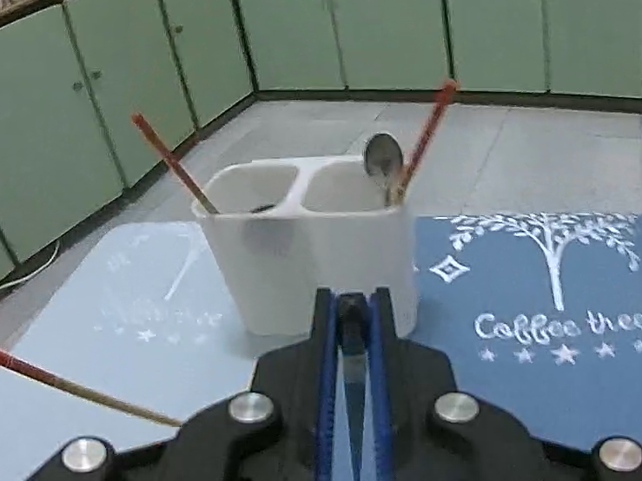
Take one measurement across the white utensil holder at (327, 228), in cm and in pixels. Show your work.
Actual span ≈ 14.1 cm
Edge pixels: (212, 251), (413, 244)
Span in pixels = sqrt((413 - 212)^2 + (251 - 244)^2) = 201 px
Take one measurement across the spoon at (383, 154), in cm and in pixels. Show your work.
Actual span ≈ 4.2 cm
Edge pixels: (383, 133), (383, 193)
Span in pixels = 193 - 133 = 60 px
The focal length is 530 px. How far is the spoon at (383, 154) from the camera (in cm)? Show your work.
Distance from the camera = focal length * actual span / span in pixels = 530 * 4.2 / 60 = 37.1 cm
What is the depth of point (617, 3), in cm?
155.1
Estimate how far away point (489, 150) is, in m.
1.666
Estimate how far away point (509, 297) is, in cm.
40.2
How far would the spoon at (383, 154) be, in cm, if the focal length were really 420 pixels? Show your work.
Distance from the camera = focal length * actual span / span in pixels = 420 * 4.2 / 60 = 29.4 cm
